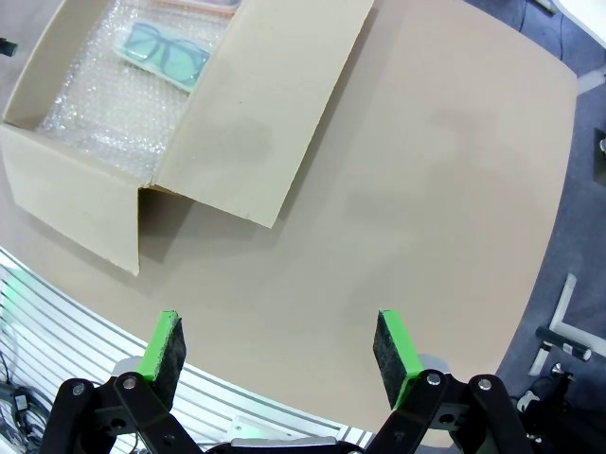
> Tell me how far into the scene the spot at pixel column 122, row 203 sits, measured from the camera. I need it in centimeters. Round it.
29
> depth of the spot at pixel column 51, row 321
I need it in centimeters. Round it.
54
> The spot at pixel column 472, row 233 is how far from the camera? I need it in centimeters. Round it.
38
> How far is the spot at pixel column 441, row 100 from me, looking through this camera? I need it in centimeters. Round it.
37
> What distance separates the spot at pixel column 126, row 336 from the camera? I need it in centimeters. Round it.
54
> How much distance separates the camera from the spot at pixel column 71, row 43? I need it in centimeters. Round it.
34
